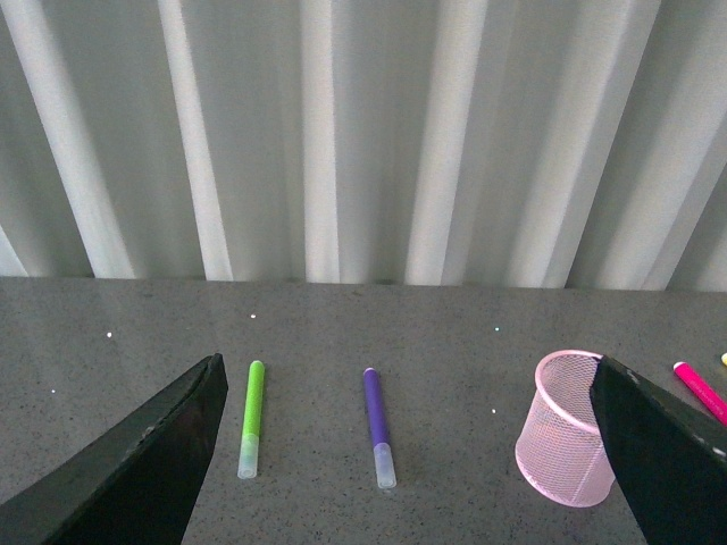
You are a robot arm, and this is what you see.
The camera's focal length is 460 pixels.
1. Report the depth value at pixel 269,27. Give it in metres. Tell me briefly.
Depth: 0.507 metres.
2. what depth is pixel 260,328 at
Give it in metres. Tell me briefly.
Approximately 0.564 metres.
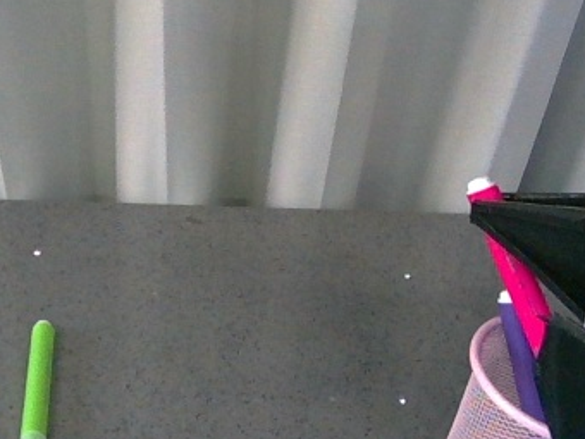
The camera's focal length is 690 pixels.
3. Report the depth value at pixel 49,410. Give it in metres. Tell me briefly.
Depth: 0.426 metres.
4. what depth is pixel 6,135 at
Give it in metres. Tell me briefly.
Approximately 0.575 metres.
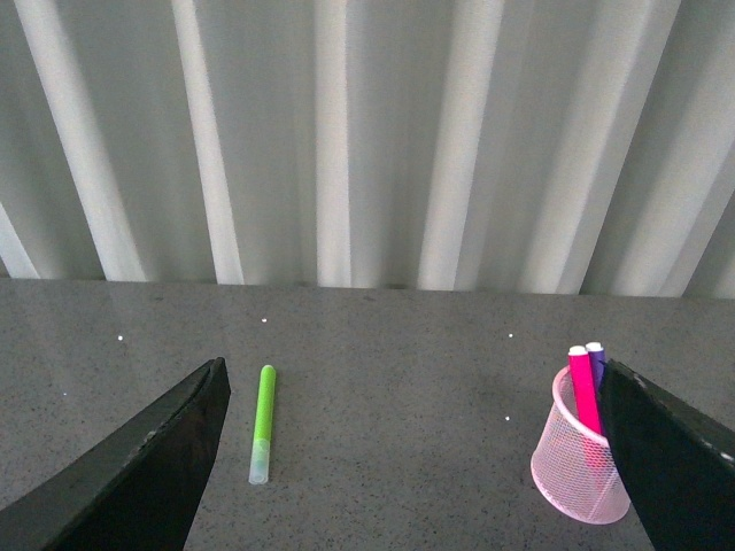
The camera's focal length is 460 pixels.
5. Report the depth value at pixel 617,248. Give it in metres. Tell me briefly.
Depth: 0.672 metres.
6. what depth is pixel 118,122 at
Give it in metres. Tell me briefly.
Approximately 0.543 metres.
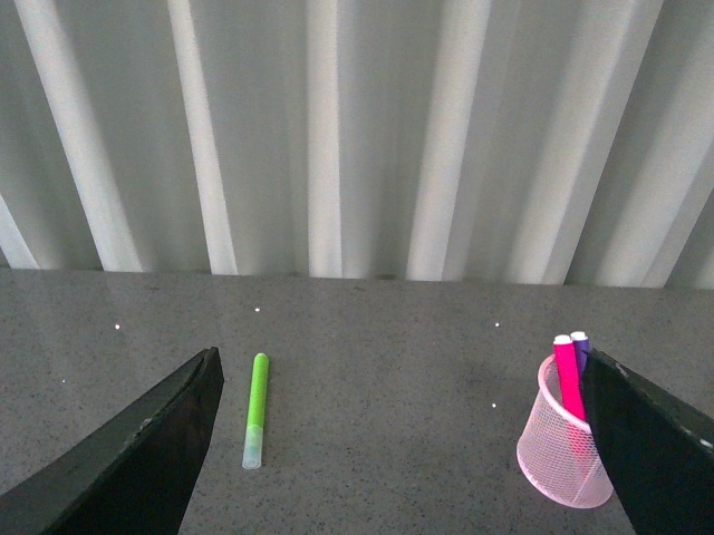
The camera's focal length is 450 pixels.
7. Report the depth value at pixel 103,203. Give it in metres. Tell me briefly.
Depth: 0.581 metres.
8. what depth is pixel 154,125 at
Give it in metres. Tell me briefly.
Approximately 0.571 metres.
